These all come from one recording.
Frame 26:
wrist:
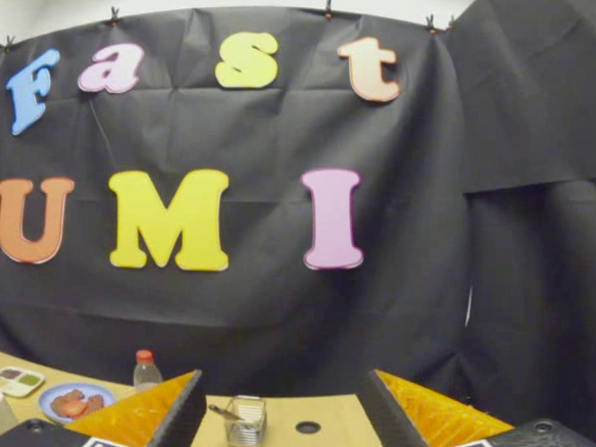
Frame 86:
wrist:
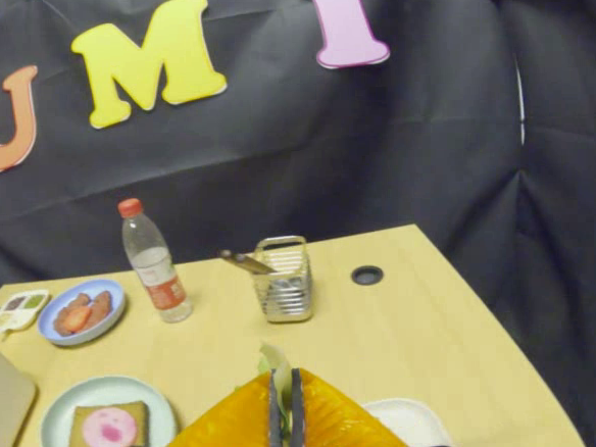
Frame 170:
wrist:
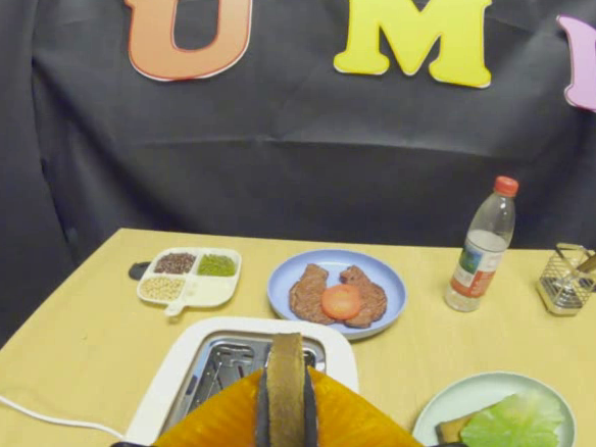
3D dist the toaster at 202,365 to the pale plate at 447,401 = 27.3 centimeters
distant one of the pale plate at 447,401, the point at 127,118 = the point at 127,118
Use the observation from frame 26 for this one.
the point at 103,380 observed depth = 80.5 centimeters
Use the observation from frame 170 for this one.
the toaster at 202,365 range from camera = 18.3 centimeters
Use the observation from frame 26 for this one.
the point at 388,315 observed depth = 92.5 centimeters
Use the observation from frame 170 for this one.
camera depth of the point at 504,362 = 34.1 centimeters
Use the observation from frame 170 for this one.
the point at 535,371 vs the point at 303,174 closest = the point at 535,371
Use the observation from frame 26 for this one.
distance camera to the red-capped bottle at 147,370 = 53.0 centimeters
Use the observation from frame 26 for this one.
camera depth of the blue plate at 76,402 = 53.8 centimeters
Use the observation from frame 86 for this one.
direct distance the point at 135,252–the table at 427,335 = 43.5 centimeters
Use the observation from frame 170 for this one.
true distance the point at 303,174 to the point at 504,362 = 57.7 centimeters
